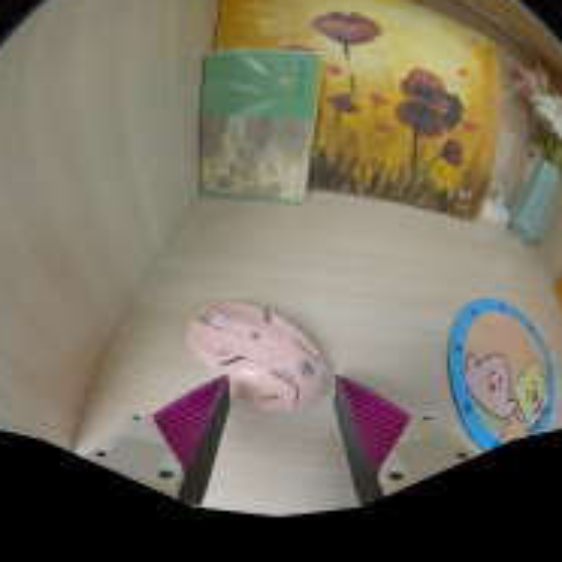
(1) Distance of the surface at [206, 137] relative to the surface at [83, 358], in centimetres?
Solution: ~33.6 cm.
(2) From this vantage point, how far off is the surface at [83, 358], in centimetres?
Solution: ~17.6 cm.
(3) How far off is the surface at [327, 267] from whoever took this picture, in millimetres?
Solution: ~299 mm.
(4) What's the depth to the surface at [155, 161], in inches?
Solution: ~10.0 in.
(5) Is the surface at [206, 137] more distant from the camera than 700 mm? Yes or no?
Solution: No.
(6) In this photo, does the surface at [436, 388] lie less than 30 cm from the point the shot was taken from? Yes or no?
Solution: Yes.
